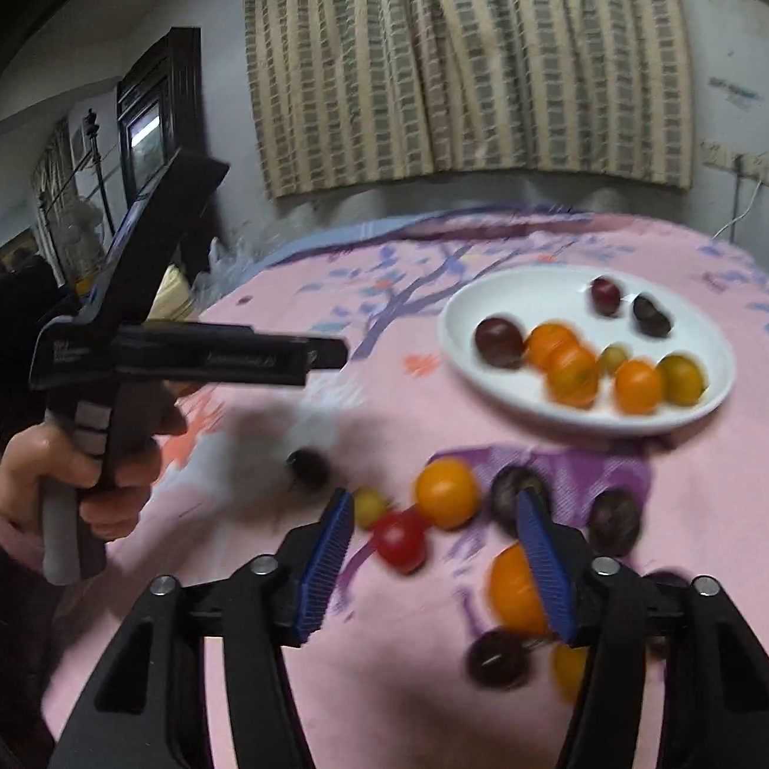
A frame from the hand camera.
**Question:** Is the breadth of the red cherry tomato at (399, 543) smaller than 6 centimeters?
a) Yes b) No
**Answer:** a

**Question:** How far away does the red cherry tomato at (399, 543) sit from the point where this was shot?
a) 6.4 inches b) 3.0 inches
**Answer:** a

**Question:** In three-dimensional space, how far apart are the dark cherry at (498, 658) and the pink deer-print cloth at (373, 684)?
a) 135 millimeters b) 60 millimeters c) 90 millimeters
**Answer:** b

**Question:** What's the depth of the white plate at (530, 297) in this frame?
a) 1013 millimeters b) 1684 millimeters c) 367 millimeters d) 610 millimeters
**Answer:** c

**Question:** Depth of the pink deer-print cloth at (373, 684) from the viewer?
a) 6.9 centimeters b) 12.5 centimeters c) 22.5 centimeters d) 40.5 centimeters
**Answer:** b

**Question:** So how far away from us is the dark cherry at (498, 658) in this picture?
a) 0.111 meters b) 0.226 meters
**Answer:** a

